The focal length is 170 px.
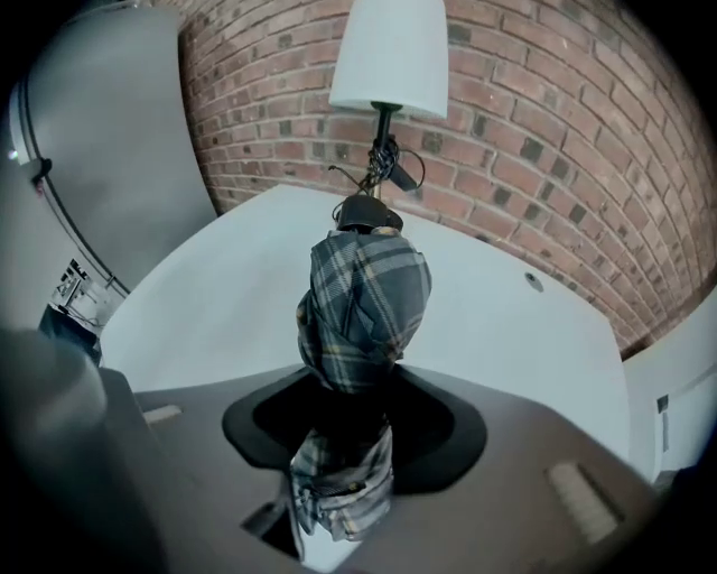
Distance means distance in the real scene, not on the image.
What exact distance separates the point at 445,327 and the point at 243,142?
0.70 meters

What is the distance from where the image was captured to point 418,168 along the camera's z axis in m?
0.30

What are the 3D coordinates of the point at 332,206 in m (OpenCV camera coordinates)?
(-0.055, -0.171, 0.373)

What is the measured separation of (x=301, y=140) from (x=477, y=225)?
1.538ft

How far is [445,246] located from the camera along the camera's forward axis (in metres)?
0.31

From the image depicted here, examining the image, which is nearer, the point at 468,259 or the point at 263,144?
the point at 468,259

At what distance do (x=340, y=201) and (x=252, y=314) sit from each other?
0.32 metres

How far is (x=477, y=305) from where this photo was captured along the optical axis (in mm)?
228

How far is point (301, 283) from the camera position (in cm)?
23.3

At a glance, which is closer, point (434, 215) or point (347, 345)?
point (347, 345)

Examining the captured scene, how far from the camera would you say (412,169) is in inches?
12.26

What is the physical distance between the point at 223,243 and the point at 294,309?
222 millimetres

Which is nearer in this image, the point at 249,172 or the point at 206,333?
the point at 206,333

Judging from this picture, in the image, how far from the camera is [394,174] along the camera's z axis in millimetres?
235

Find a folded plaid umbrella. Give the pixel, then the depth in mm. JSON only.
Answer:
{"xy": [361, 307], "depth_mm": 79}

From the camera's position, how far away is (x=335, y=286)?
0.08 meters

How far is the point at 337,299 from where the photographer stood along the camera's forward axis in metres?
0.08

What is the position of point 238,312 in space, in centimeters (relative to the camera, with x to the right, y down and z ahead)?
(-15.5, 4.1, 19.6)
